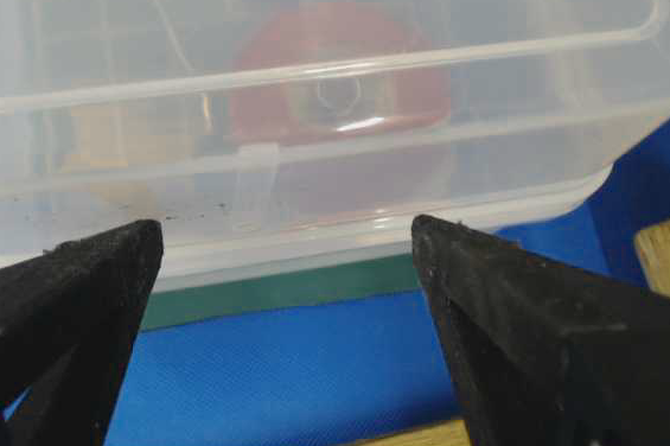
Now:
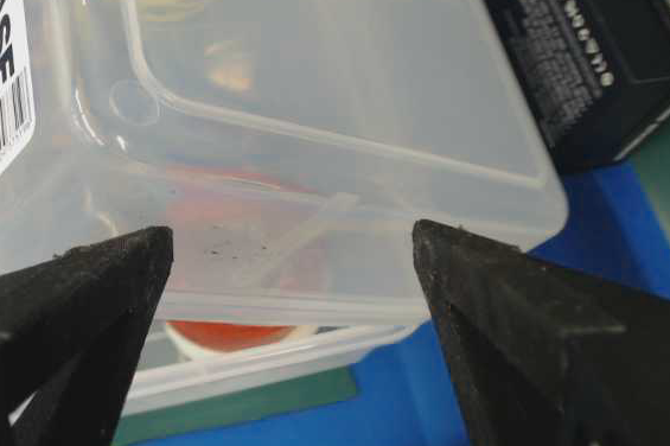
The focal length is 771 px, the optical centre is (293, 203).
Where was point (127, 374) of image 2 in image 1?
on the gripper
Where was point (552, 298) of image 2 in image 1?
on the gripper
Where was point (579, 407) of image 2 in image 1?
on the gripper
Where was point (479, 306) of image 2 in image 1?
on the gripper
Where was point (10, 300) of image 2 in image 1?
on the gripper
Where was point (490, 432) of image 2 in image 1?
on the gripper
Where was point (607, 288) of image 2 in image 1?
on the gripper
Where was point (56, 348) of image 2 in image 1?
on the gripper
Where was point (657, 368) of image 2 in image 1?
on the gripper
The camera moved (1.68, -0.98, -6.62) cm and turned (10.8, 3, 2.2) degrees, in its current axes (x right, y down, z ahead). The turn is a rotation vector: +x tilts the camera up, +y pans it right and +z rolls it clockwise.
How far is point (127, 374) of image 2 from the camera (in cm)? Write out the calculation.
Match in image 1: it moves with the camera, so can't triangulate
Estimated depth ≈ 13.2 cm
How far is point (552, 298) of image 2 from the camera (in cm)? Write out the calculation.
Match in image 1: it moves with the camera, so can't triangulate
Estimated depth ≈ 10.0 cm
